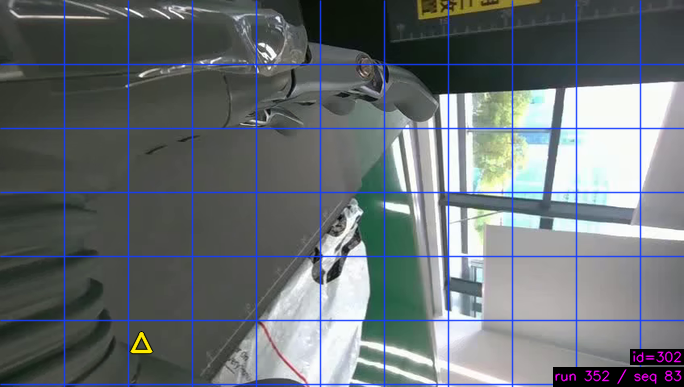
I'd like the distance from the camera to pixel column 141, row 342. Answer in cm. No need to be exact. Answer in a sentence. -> The camera is separated from pixel column 141, row 342 by 23 cm.
